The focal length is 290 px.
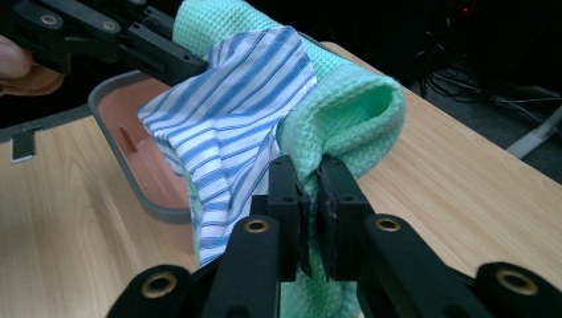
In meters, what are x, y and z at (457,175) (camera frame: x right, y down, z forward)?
(0.220, 0.021, 0.355)

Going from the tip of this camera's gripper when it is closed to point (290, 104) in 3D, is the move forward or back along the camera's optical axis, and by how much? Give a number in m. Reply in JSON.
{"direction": "forward", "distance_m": 0.018}

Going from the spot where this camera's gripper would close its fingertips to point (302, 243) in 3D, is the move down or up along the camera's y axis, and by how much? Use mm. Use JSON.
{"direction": "down", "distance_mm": 18}

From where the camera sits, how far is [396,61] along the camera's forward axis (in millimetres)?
1452

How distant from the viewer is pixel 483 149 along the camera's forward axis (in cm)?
38.8

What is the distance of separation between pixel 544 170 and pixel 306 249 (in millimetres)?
1649

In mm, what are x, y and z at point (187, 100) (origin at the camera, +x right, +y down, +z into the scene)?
(-46, -29, 142)

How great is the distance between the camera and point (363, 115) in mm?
102

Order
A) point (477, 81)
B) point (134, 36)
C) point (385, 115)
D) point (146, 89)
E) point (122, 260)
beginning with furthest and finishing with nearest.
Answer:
point (477, 81)
point (146, 89)
point (122, 260)
point (134, 36)
point (385, 115)

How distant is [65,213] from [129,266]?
9.9 cm

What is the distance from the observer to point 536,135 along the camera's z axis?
4.451 feet

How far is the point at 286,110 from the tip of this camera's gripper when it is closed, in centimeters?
3.4

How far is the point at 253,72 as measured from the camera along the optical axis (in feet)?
0.444

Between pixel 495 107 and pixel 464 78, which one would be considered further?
pixel 464 78

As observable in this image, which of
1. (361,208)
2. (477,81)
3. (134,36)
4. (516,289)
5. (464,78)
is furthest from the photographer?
(464,78)

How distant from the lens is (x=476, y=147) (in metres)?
0.389

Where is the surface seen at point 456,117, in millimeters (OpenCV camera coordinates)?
(908, -214, 1477)

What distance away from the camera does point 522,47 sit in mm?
1201

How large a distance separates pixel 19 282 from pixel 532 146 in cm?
176.9

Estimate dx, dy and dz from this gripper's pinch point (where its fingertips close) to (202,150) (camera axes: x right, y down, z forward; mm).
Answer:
(-43, -10, 13)

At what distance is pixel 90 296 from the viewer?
24.5cm

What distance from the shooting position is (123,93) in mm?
308

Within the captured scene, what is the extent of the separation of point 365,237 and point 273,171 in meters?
0.036

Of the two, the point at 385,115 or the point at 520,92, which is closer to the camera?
the point at 385,115

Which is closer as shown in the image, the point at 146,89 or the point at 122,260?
the point at 122,260

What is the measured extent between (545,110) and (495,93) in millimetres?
341

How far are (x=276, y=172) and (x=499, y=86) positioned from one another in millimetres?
1666
